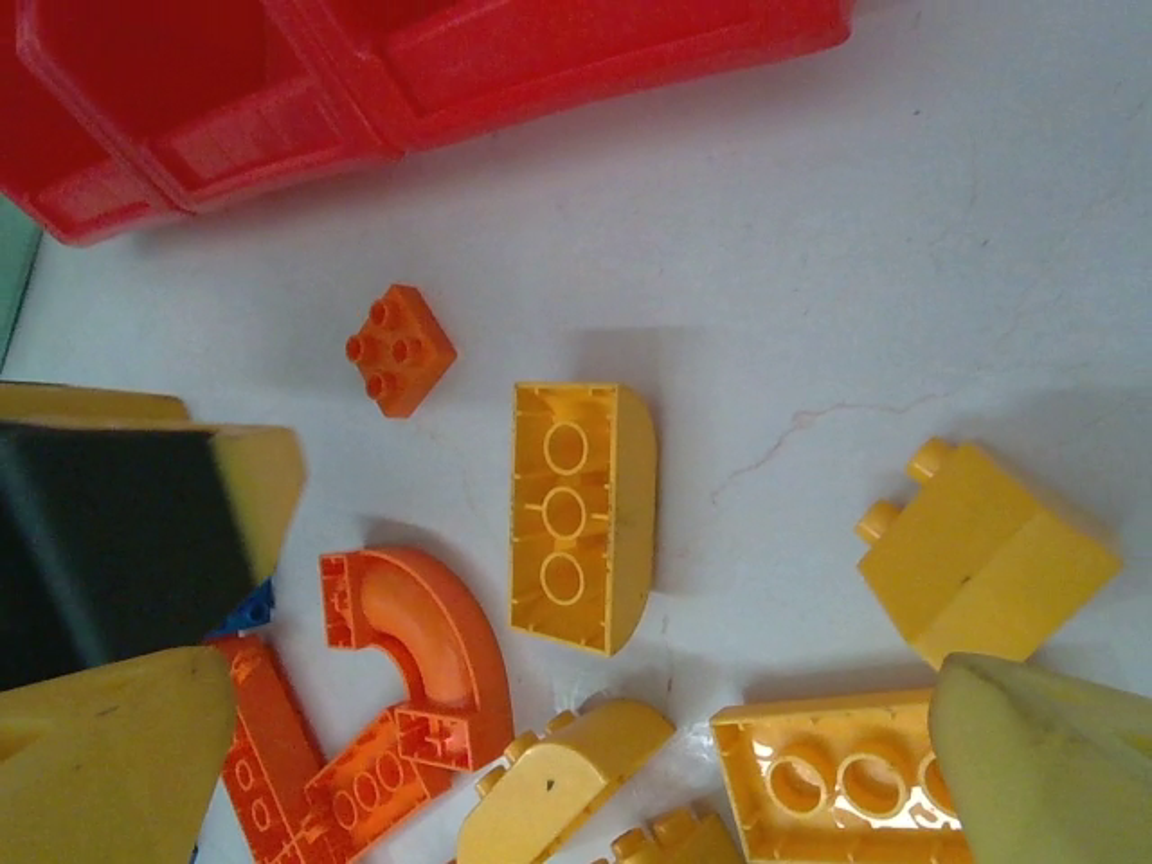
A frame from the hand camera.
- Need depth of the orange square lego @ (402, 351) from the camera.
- Judging by eye, the orange square lego @ (402, 351) is 22.4 cm from the camera.
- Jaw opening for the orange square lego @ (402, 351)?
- The breadth of the orange square lego @ (402, 351) is about 3.1 cm.
